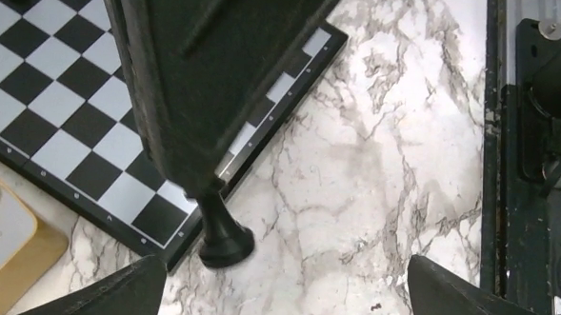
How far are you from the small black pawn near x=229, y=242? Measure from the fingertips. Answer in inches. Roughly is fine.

roughly 1 inch

